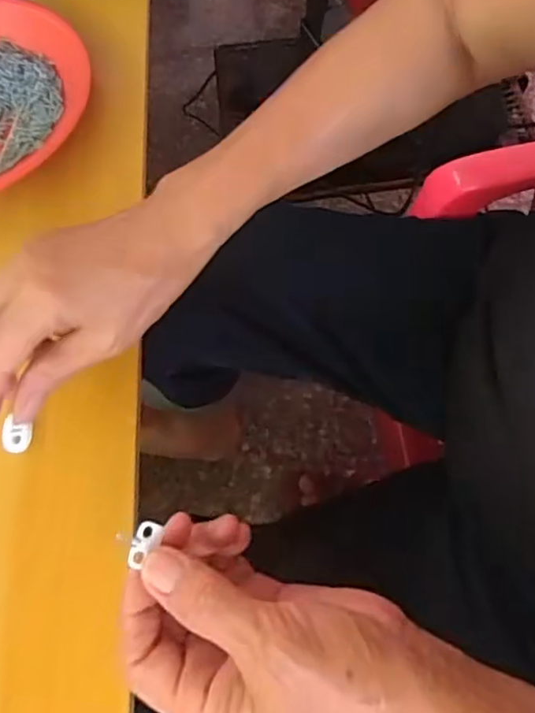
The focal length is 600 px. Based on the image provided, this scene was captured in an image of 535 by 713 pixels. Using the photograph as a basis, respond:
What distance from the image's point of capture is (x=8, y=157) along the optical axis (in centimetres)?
40.6

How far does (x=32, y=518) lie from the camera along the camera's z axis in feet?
1.191

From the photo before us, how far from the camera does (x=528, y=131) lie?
2.022ft

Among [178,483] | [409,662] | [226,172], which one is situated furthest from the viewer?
[178,483]

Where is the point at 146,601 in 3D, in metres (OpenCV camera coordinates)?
(-0.052, 0.098, 0.299)

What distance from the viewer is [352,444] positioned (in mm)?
885

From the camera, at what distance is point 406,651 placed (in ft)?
0.970

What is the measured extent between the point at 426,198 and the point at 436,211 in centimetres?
1.4

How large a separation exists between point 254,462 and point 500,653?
470 mm

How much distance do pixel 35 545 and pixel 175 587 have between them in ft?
0.363

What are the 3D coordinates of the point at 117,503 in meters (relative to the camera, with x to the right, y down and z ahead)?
(-0.083, 0.073, 0.370)

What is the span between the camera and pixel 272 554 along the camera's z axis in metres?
0.506

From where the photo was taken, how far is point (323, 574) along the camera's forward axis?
49.8cm

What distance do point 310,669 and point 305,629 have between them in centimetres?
1.3

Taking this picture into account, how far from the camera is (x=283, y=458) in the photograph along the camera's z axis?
35.10 inches

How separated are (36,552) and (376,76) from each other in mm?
319

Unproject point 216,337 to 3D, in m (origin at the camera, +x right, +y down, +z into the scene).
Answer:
(-0.037, -0.022, 0.461)

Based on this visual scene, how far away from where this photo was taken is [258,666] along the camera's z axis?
28.1 cm

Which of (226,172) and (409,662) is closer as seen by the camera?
(409,662)

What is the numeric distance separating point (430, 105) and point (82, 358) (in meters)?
0.251

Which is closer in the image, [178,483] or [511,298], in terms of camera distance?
[511,298]

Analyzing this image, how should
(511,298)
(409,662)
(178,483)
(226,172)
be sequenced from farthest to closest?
(178,483), (511,298), (226,172), (409,662)
